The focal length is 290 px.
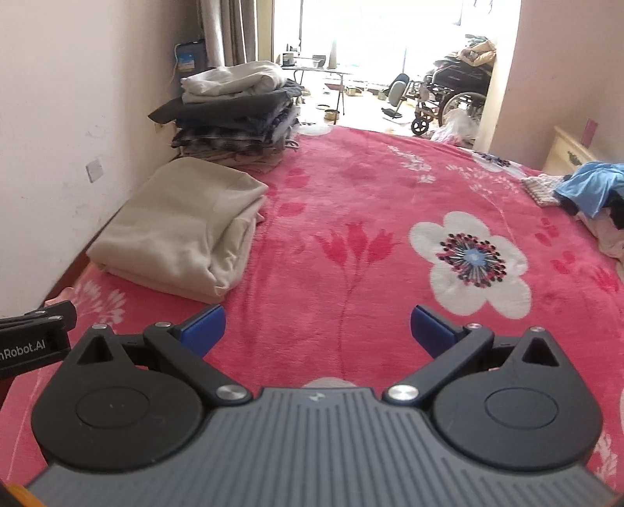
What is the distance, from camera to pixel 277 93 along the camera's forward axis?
0.508 meters

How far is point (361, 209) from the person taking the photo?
21.09 inches

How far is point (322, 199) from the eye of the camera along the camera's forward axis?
0.552 meters

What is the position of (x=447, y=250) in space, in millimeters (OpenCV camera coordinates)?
(220, 14, 464)

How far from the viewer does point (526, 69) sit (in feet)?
3.851

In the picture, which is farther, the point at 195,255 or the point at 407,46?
the point at 407,46

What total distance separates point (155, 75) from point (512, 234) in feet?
5.611

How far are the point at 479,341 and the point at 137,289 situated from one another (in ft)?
1.388

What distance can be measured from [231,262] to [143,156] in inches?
53.16

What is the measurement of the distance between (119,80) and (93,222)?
682 mm

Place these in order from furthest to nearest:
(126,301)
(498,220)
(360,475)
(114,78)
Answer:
(114,78) > (498,220) > (126,301) > (360,475)

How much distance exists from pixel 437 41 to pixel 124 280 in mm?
3583

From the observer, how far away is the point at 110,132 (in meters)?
1.031

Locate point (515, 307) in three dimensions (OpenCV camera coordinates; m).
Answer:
(0.310, 0.101, 0.374)

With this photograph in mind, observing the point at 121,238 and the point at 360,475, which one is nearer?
the point at 360,475

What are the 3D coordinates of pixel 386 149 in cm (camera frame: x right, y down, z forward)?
(17.9, -24.6, 72.5)

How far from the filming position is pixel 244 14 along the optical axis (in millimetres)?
1275

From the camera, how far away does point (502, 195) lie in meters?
0.618

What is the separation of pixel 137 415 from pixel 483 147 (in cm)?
209.9

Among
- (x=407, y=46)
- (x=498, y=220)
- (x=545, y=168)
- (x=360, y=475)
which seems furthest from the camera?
(x=407, y=46)

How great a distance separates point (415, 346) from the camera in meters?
0.333

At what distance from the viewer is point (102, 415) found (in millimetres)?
41
